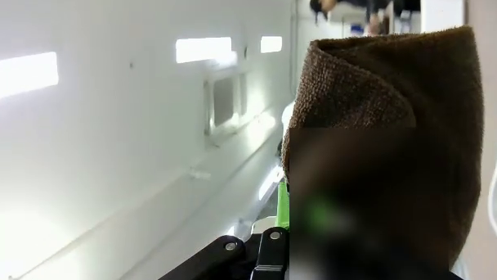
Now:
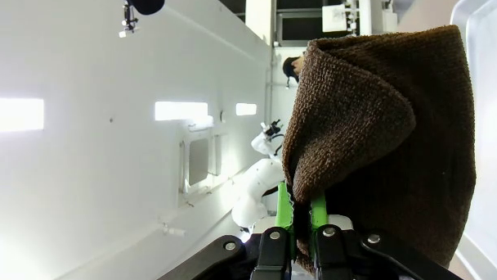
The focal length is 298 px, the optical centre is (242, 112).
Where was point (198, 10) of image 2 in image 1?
out of view
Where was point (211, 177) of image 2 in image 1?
[237, 116]
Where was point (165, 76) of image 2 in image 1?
[184, 15]
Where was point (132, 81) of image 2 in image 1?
[149, 23]
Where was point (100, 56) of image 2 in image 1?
[112, 1]
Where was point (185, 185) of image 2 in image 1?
[211, 126]
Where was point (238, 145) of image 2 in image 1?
[263, 82]
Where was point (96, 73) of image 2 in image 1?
[110, 19]
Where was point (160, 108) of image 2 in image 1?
[181, 49]
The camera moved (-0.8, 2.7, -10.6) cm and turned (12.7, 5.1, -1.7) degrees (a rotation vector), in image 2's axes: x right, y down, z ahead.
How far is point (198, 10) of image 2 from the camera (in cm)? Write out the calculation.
Same point in image 1: out of view, so can't triangulate
Estimated depth ≈ 325.2 cm
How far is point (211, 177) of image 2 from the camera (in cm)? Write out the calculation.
Same point in image 1: (237, 116)
Lens distortion: small
Corrected for the turn = (237, 116) rotated by (-12.7, -5.1, 1.7) degrees = (209, 183)
Shift in y = 183 − 177 = 6 px, too small to triangulate
Estimated depth ≈ 352.9 cm
